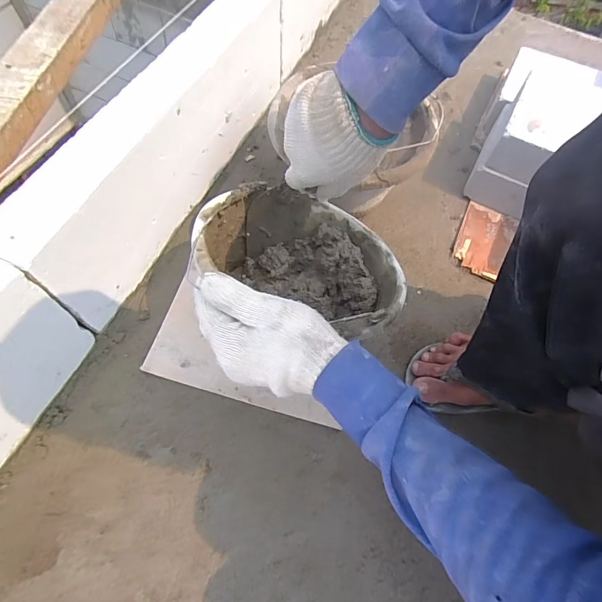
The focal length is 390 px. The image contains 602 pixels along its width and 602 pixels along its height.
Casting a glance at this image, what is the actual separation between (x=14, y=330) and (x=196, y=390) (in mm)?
232

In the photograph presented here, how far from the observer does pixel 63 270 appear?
445mm

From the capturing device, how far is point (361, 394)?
30.8 cm

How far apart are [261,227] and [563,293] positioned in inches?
14.20

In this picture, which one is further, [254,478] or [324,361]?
[254,478]

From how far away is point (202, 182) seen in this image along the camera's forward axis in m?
0.665

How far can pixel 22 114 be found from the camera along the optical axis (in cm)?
81.0

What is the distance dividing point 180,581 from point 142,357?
11.06 inches

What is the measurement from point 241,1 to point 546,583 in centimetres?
78.8

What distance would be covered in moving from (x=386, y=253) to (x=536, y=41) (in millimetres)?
912

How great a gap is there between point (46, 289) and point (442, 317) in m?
0.550

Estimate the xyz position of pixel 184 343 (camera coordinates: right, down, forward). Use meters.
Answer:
(-0.170, 0.061, 0.580)

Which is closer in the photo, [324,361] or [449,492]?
[449,492]

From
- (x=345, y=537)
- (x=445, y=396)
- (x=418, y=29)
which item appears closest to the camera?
(x=418, y=29)

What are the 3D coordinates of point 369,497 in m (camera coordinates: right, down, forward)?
(0.089, 0.254, 0.519)

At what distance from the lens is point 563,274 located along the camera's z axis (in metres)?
0.243

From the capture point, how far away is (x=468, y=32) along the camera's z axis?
0.271 m

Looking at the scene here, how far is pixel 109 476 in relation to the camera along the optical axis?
20.25 inches

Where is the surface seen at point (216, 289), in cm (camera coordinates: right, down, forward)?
(-7.2, -1.1, 33.7)

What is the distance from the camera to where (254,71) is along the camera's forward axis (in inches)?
25.66

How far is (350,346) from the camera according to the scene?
1.065ft

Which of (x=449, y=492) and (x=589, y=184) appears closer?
(x=589, y=184)

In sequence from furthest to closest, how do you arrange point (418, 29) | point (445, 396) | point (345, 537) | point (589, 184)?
point (445, 396) → point (345, 537) → point (418, 29) → point (589, 184)
